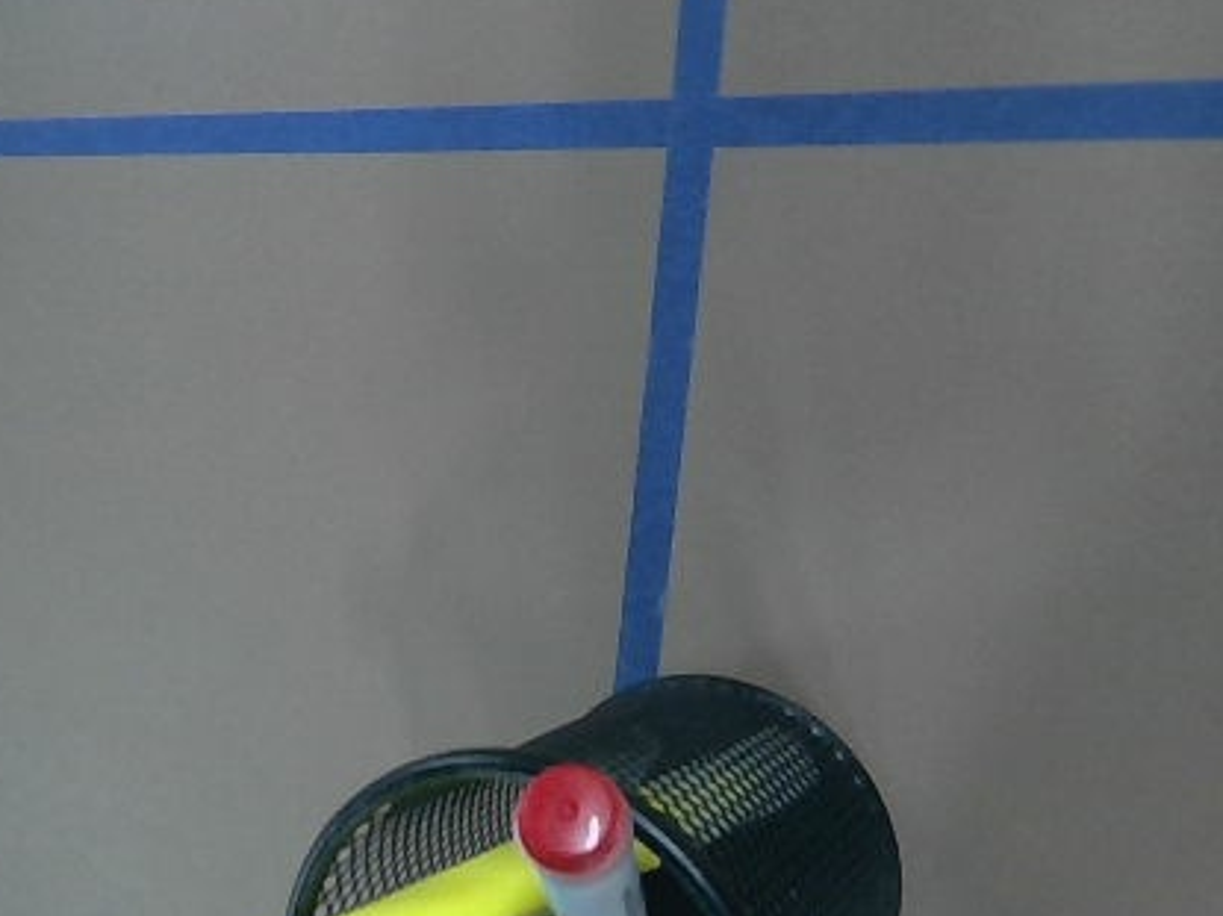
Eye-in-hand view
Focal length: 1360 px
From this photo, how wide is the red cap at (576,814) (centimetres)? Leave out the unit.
1.6

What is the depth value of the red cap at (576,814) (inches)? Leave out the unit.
7.7

